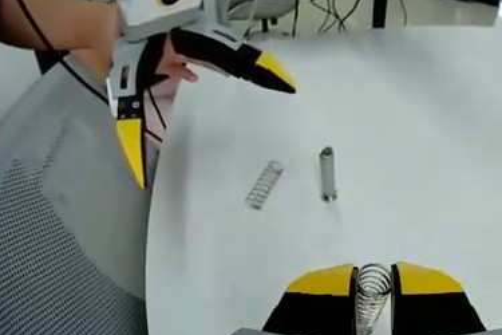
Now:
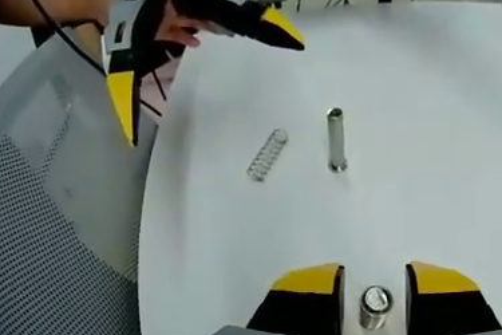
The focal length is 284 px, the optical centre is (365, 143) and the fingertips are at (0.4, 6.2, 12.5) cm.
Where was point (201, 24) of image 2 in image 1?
[198, 62]
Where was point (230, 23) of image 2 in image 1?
[226, 65]
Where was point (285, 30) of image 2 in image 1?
[278, 75]
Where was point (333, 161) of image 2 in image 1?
[325, 192]
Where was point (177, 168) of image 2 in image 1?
[178, 195]
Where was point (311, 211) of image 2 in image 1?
[304, 237]
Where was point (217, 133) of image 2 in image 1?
[215, 162]
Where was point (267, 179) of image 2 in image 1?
[264, 207]
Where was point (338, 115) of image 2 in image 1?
[329, 154]
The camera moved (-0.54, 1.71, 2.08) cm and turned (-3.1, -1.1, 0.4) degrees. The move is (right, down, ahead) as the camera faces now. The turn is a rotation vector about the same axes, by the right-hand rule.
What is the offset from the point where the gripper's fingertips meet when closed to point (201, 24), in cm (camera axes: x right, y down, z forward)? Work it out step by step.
Match in image 1: (198, 62)
Lens distortion: too large to triangulate
Depth by eye ≈ 22.5 cm
Right of the camera ≈ -15.9 cm
Down from the camera ≈ -11.5 cm
Offset = (right, down, depth) − fingertips = (-15.9, -11.5, 22.5) − (0.4, 6.2, 12.5) = (-16.3, -17.7, 10.0) cm
Would closing now pinch that exact spot? no
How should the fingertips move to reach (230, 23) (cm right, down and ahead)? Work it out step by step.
Match in image 1: (226, 65)
Lens distortion: too large to triangulate
Depth by eye ≈ 21.5 cm
Right of the camera ≈ -11.9 cm
Down from the camera ≈ -10.6 cm
Offset = (right, down, depth) − fingertips = (-11.9, -10.6, 21.5) − (0.4, 6.2, 12.5) = (-12.3, -16.8, 9.0) cm
Would closing now pinch that exact spot? no
